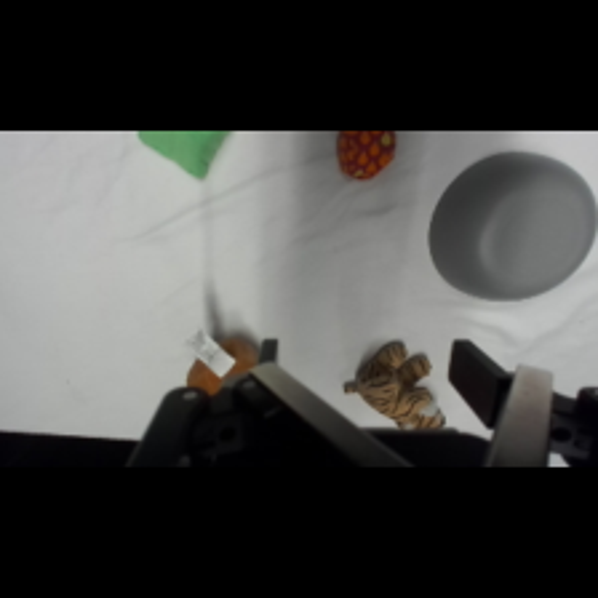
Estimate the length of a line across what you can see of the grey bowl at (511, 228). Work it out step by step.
Real size ≈ 15.3 cm
Edges: (513, 153), (513, 297)
Apparent size = 297 − 153 = 144 px
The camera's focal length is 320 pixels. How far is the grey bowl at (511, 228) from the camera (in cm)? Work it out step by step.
Distance from the camera = focal length × real size / apparent size = 320 × 15.3 / 144 = 34.0 cm
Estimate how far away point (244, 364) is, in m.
0.399
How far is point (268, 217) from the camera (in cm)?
39.5
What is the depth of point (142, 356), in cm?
46.8
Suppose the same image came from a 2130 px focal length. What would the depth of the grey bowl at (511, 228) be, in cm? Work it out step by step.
Distance from the camera = focal length × real size / apparent size = 2130 × 15.3 / 144 = 226.3 cm
